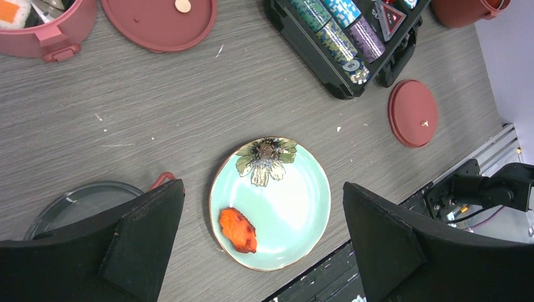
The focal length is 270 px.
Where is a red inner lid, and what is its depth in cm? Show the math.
Location: (167, 31)
Edge pixels: (115, 26), (213, 26)
Size in pixels = 213 - 115 = 98 px
Physical size ~ 12.2 cm
Distance = focal length * physical size / size in pixels = 270 * 12.2 / 98 = 33.6 cm
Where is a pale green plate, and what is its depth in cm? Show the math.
Location: (283, 202)
Edge pixels: (224, 249), (314, 159)
Size in pixels = sqrt((314 - 224)**2 + (249 - 159)**2) = 127 px
Physical size ~ 19.3 cm
Distance = focal length * physical size / size in pixels = 270 * 19.3 / 127 = 41.0 cm
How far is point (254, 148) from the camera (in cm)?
39.8
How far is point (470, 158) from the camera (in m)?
0.649
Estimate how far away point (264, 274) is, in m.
0.418
